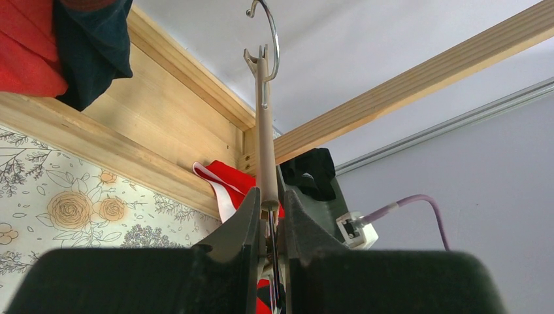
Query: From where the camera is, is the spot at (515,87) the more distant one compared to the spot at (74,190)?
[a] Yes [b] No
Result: a
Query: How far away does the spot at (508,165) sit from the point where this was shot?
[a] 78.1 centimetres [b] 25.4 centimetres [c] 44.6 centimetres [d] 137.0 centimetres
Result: a
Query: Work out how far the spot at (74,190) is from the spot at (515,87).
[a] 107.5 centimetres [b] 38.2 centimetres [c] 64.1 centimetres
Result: a
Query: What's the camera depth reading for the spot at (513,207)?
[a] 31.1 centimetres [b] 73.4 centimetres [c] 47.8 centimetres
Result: b
